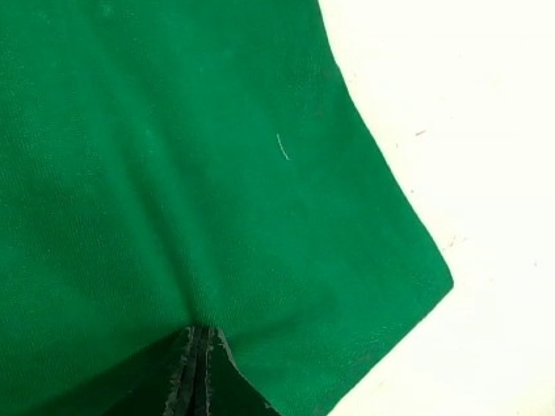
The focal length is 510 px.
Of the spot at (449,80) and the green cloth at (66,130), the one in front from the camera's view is the green cloth at (66,130).
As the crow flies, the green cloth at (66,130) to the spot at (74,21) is 3.1cm.
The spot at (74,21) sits 13.6cm from the camera.
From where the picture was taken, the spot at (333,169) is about 20.7cm away.
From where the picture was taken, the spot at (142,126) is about 14.6cm away.
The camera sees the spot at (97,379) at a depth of 12.8cm.
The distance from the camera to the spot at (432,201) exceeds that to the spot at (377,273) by 5.0cm.
